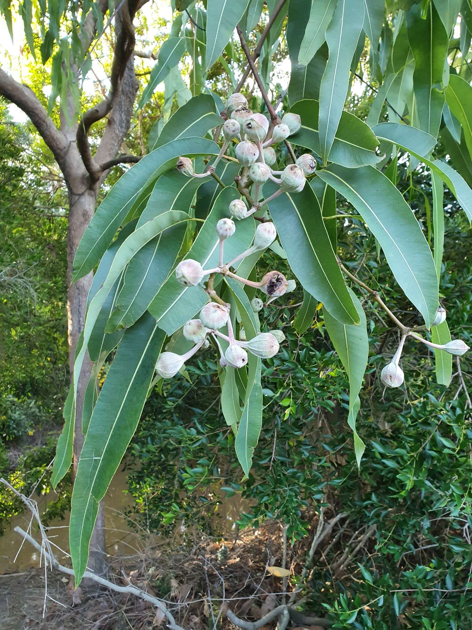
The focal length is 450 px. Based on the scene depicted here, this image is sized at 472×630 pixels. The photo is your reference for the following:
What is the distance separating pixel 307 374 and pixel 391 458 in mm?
305

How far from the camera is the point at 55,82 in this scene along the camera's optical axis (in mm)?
1273

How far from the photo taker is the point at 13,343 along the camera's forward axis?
11.2 feet

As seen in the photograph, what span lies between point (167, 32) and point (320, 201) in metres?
4.35

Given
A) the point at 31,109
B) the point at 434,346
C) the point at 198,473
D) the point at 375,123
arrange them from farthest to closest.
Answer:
the point at 31,109
the point at 198,473
the point at 375,123
the point at 434,346

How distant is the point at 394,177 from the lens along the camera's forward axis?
65 cm

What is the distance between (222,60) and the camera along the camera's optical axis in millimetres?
1118

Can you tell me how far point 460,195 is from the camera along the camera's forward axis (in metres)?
0.48

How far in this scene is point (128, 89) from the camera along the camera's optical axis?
2.81m

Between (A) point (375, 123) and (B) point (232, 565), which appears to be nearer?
(A) point (375, 123)

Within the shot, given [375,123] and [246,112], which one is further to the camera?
[375,123]

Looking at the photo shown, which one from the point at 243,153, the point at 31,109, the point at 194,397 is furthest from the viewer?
the point at 31,109

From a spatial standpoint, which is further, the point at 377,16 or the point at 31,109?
the point at 31,109

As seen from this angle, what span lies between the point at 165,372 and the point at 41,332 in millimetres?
3509

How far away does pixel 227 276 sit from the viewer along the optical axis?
1.44ft

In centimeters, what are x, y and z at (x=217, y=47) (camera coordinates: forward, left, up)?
(52, 2, 31)

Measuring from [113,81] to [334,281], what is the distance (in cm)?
243

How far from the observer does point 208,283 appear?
1.44 feet

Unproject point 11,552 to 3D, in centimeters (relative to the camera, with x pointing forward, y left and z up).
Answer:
(391, 195, -207)

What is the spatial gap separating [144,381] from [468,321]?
1.02 meters

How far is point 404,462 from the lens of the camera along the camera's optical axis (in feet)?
3.57

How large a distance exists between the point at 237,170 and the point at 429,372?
3.48 ft

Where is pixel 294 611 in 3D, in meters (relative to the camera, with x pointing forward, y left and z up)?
(1.63, -0.21, -1.08)
